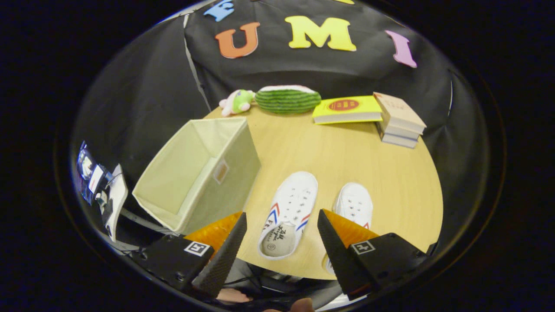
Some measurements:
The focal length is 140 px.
<question>what is distance of the round wooden table at (390, 173) to the camera
Round it.</question>
<answer>32 centimeters.</answer>
<question>what is distance of the green striped plush at (287, 101) to the camera
Round it.</question>
<answer>52 centimeters.</answer>
<question>what is distance of pixel (361, 111) to the camera
Round it.</question>
<answer>41 centimeters.</answer>
<question>what is distance of pixel (240, 195) to the camera
Round it.</question>
<answer>30 centimeters.</answer>
<question>what is distance of the yellow book at (347, 110) to the camera
Round it.</question>
<answer>45 centimeters.</answer>
<question>what is distance of pixel (202, 218) to the camera
Round it.</question>
<answer>18 centimeters.</answer>
<question>Need depth of pixel (202, 201) from the camera. Round it.</question>
<answer>18 centimeters.</answer>
